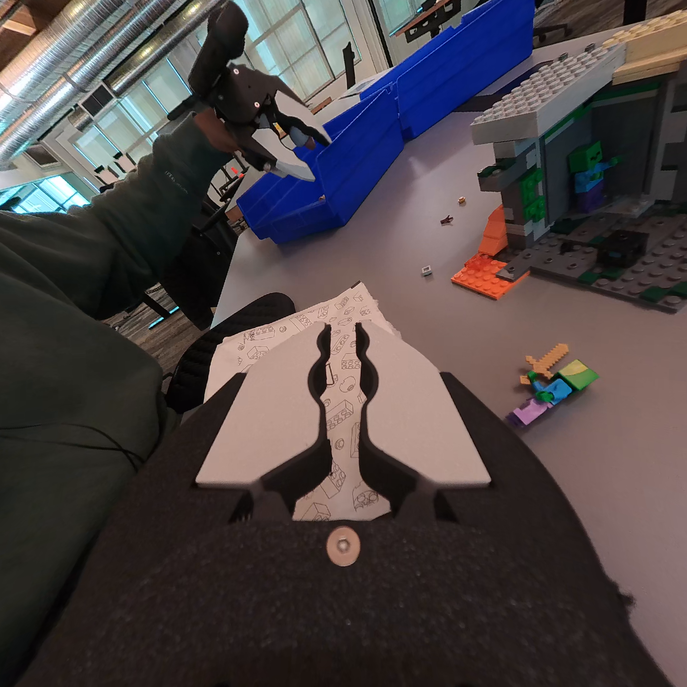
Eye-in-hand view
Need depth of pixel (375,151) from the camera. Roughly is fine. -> 50 cm.
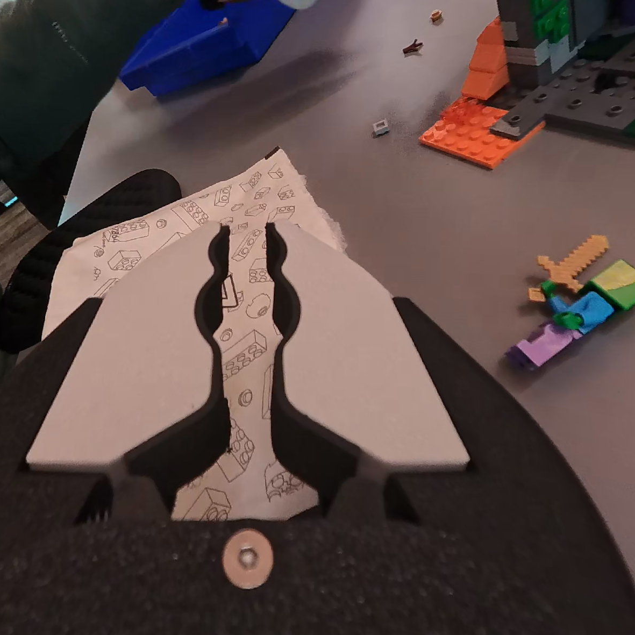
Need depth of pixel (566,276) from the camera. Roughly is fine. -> 16 cm.
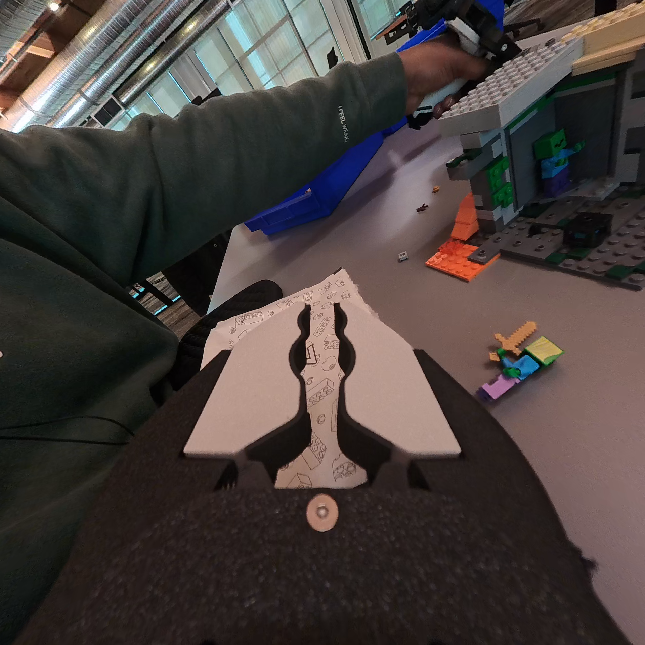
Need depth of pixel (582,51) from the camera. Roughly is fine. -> 16 cm.
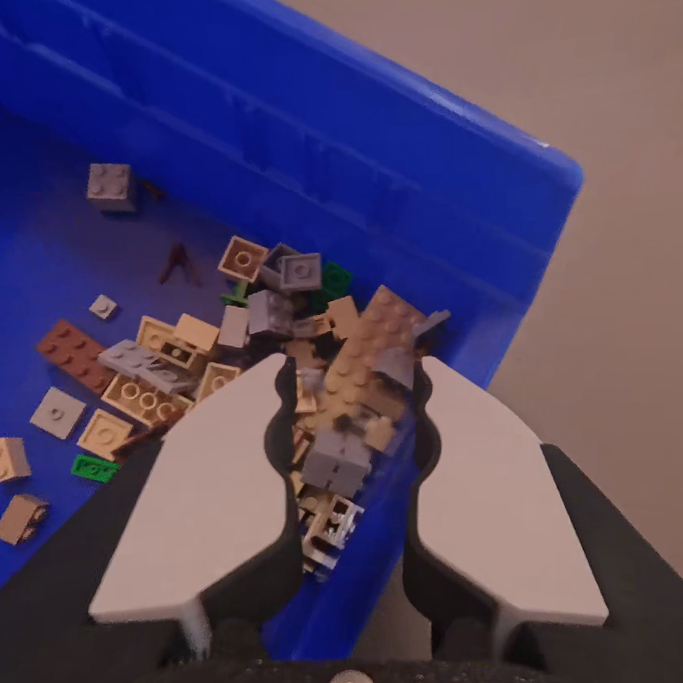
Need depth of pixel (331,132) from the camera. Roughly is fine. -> 13 cm.
